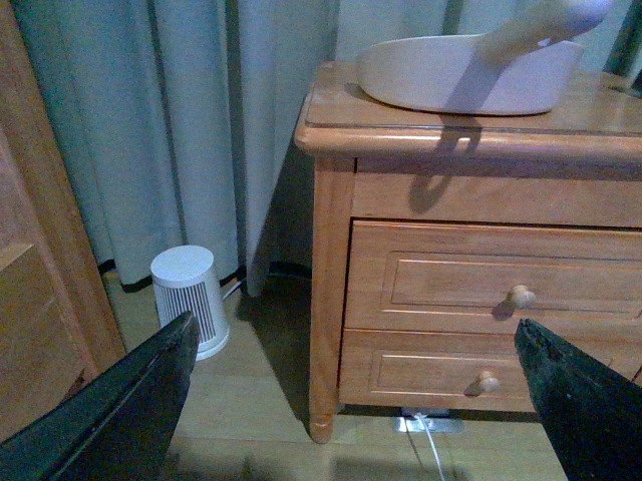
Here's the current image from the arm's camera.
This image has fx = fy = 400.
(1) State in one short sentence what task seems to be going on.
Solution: The gripper faces a closed set of drawers, possibly to open one.
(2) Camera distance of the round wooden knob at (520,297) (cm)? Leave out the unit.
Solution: 43.1
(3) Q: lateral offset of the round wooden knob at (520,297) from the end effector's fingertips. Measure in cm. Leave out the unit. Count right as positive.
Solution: 20.7
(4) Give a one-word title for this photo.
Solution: Cabinet
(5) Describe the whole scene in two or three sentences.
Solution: A wooden cabinet with round-knobbed drawers stands on a dull greenish floor, with a large white rounded object on top of it. Blue-grey curtains hang behind it, and a white cylindrical object with vertical slots sits on the floor to the left. Two dark gripper fingers reach in from the lower corners.
